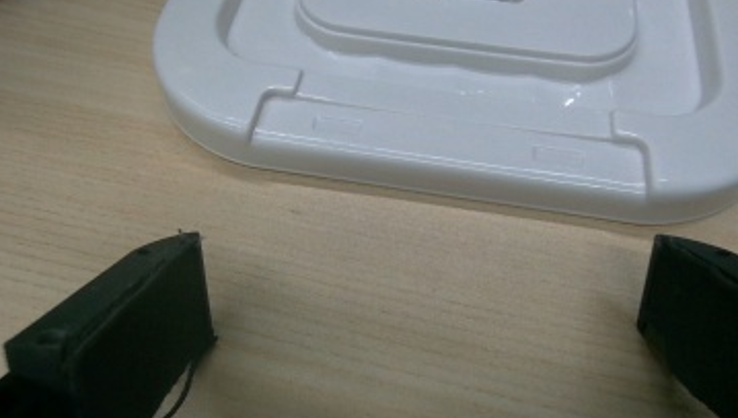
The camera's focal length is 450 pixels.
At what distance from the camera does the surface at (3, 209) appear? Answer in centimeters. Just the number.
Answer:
11.3
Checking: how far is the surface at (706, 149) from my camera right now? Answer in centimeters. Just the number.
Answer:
10.1
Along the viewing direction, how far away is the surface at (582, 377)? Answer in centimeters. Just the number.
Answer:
8.9
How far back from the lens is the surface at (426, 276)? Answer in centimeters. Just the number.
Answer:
10.1
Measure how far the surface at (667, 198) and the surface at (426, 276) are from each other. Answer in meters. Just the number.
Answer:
0.057
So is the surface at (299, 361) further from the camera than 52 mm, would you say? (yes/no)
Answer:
Yes
